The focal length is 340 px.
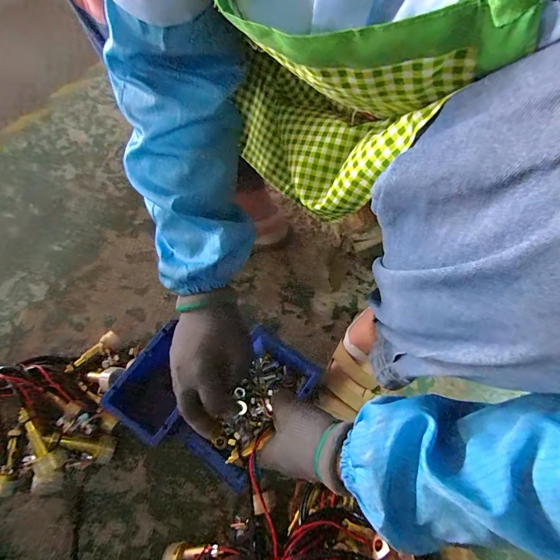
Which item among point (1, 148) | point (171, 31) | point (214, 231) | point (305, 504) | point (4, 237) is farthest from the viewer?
point (1, 148)

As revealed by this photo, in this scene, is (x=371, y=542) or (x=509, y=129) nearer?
(x=509, y=129)

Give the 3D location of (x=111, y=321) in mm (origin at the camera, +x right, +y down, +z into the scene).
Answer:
(-288, 71, 583)

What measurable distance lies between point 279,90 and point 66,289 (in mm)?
504

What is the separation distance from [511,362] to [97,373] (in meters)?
0.519

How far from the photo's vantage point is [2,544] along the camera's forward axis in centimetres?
43.2

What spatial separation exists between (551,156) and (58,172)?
908mm

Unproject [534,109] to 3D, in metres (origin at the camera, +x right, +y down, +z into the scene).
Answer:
(0.085, -0.057, 0.114)

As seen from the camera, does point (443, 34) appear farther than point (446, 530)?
No

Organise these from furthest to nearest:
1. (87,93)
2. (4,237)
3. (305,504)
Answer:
(87,93) > (4,237) > (305,504)

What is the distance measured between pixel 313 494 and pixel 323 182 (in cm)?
34.9

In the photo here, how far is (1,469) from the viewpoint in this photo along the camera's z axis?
436 mm

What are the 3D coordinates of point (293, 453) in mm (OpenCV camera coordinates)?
(12, 153, 301)

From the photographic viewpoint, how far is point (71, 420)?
44.7 centimetres

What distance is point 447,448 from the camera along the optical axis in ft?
0.750

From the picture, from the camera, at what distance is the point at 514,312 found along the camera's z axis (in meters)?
0.134

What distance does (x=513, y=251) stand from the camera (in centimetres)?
12.1

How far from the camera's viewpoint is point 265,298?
0.580 metres

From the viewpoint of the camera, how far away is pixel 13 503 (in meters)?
0.447

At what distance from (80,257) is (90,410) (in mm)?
318

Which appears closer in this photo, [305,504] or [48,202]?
[305,504]

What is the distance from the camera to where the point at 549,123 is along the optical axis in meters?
0.110

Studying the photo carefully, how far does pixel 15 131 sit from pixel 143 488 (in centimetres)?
89.3
